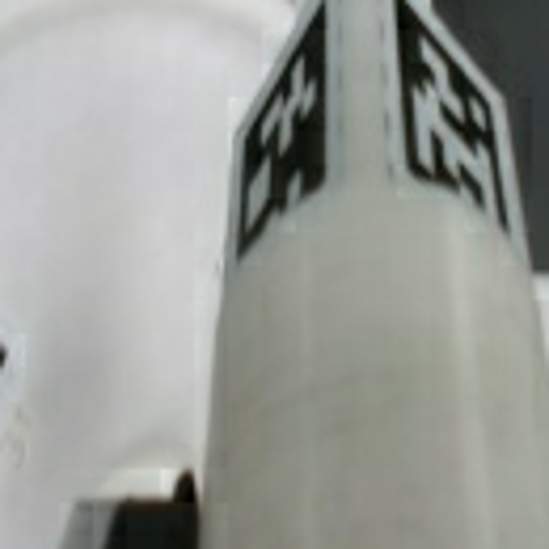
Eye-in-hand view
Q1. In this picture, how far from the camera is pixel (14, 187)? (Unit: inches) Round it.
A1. Maybe 8 in.

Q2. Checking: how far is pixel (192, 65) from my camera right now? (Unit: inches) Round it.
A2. Estimated at 8 in.

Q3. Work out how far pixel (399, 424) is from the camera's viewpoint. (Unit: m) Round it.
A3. It's about 0.07 m away.

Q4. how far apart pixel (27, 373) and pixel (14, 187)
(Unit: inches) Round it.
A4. I get 1 in.

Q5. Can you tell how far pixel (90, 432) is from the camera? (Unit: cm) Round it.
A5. Estimated at 19 cm.

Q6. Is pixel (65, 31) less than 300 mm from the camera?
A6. Yes.

